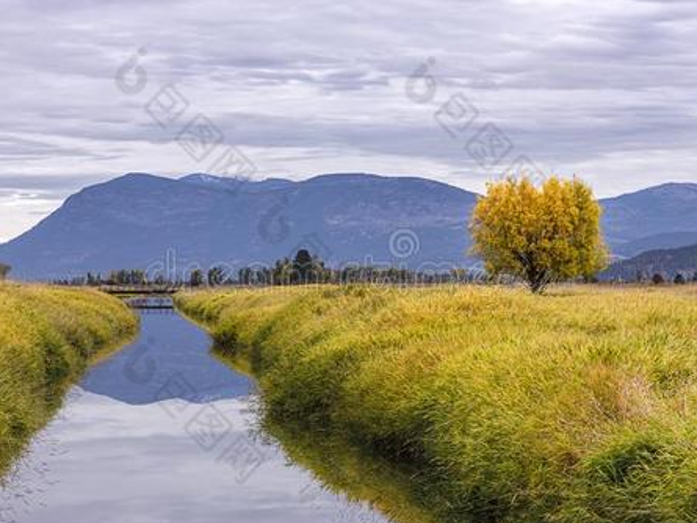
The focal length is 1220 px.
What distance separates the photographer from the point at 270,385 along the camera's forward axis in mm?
29954

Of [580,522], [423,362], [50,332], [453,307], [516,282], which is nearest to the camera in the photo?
[580,522]

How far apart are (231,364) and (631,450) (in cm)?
3213

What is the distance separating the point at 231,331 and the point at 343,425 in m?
31.0

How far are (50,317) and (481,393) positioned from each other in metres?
30.4

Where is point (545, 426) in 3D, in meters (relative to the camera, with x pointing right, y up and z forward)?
(2.46, -2.06, 15.34)

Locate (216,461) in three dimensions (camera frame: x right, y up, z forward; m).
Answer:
(-2.45, -3.71, 22.72)

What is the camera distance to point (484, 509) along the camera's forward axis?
16088 millimetres

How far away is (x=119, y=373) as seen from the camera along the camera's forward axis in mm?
41450

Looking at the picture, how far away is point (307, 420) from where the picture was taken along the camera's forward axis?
26.0m

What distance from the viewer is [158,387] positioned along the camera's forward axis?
37.4 metres

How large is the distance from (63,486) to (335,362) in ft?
25.7

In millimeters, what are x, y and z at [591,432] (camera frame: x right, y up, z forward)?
(2844, -2010, 14404)

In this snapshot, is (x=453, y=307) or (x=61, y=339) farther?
(x=61, y=339)

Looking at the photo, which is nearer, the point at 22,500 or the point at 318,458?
the point at 22,500

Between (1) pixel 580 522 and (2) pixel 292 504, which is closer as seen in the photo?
(1) pixel 580 522

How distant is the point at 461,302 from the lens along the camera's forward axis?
29294mm

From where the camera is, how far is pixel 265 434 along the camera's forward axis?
25.5 m

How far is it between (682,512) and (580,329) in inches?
493

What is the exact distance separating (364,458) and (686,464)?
382 inches

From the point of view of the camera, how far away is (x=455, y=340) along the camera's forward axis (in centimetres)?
2309

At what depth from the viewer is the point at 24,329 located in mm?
34762

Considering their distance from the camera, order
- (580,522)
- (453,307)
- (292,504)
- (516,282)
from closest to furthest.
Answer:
(580,522) → (292,504) → (453,307) → (516,282)
